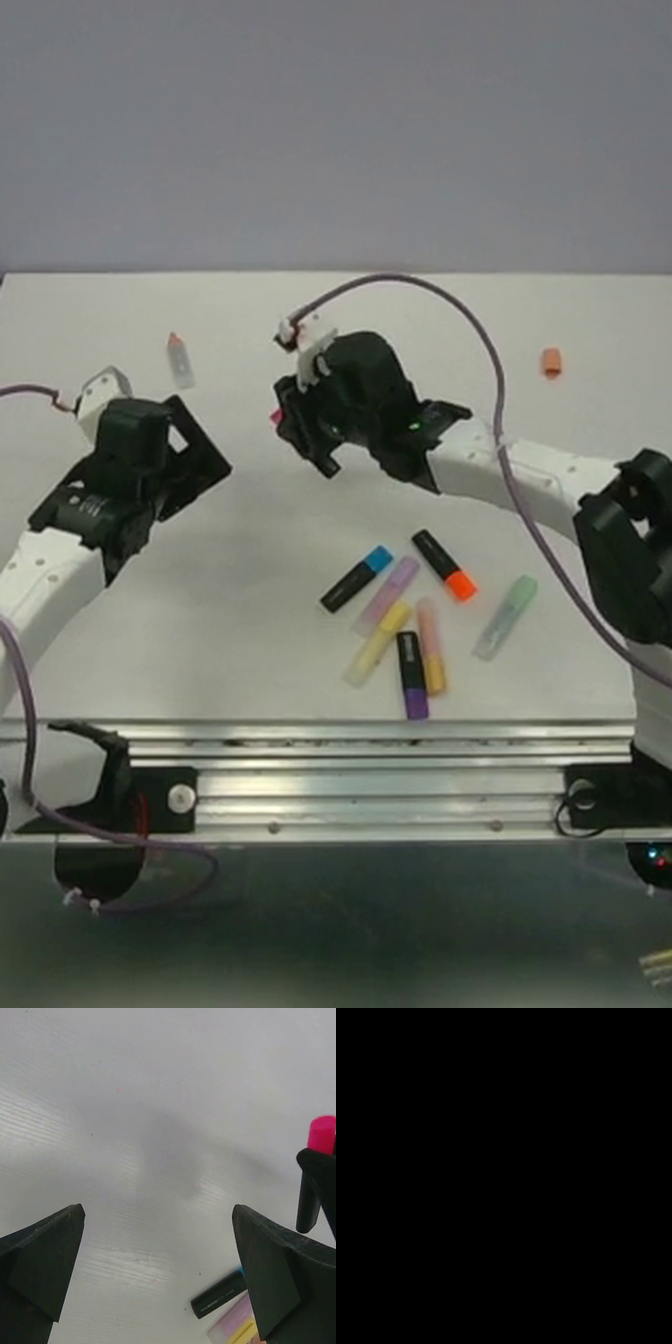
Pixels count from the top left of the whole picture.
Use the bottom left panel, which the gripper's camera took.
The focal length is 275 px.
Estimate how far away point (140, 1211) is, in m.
0.287
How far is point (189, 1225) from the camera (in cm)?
31.4
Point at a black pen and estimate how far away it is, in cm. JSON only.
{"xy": [219, 1293], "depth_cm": 32.7}
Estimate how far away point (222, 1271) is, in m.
0.339
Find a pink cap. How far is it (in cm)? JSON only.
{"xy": [322, 1134], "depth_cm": 18.9}
